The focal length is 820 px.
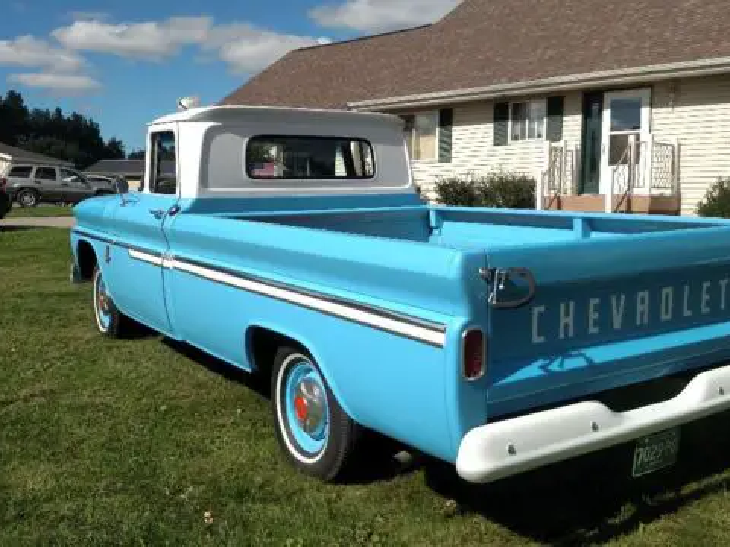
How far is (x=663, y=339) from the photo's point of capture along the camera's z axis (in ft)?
11.0

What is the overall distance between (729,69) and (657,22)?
3033 mm

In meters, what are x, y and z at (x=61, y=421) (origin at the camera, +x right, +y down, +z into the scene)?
(-1.67, 0.82, 4.54)

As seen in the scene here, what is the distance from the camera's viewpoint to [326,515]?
332 cm

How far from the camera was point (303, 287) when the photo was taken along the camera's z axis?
341 cm

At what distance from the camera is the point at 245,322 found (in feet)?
12.9

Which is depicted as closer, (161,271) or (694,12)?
(161,271)

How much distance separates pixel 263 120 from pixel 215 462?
218 cm

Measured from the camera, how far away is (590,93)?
15.4 meters

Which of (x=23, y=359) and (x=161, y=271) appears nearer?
(x=161, y=271)

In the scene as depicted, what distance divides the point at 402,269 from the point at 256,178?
2.49 metres

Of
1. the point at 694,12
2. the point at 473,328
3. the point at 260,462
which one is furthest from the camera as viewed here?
the point at 694,12

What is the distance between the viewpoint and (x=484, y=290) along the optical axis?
2673 mm

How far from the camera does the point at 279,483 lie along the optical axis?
3648mm

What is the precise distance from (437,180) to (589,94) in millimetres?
4283

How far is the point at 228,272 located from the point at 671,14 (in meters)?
14.1

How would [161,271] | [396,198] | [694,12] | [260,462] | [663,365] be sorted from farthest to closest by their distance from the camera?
[694,12] → [396,198] → [161,271] → [260,462] → [663,365]

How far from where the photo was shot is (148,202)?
210 inches

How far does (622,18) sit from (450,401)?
1555 centimetres

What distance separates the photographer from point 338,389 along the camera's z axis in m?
3.25

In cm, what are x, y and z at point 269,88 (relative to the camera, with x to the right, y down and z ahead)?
(-287, -559, 2477)

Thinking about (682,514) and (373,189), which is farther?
(373,189)

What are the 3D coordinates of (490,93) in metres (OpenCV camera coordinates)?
(2.57, -3.69, 16.65)
